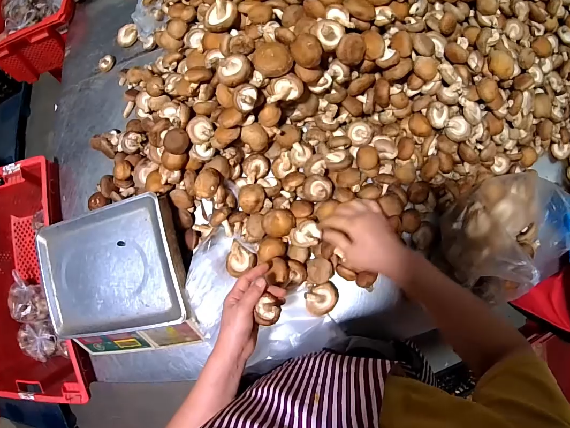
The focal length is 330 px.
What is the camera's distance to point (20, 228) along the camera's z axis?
2.991 ft

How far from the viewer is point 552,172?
0.634 metres

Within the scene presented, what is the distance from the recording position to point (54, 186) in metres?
0.697

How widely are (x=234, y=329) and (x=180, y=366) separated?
289mm

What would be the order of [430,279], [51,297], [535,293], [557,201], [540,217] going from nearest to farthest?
[430,279] < [557,201] < [540,217] < [51,297] < [535,293]

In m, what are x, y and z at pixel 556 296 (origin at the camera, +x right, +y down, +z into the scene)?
(0.652, 0.218, 0.577)

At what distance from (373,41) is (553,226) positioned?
1.592ft

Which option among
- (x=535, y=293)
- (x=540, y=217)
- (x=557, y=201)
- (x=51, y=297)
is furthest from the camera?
(x=535, y=293)

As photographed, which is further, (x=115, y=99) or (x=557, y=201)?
(x=115, y=99)

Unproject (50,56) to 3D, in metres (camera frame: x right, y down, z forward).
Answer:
(-0.886, -0.563, 0.893)

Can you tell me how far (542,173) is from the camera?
2.087 feet

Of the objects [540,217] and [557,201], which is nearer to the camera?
[557,201]

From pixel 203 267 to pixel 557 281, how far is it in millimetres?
810

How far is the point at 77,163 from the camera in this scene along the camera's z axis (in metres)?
0.708

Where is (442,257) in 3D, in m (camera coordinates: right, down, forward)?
(0.298, 0.086, 0.573)

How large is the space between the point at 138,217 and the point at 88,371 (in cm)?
44.4

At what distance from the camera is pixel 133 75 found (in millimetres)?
677

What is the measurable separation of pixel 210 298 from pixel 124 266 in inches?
6.97

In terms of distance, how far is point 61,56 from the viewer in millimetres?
907

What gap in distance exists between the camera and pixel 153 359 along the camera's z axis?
0.645 meters

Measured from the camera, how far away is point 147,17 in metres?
0.682

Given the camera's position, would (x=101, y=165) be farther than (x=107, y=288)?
Yes

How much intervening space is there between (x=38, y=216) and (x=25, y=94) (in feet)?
4.889
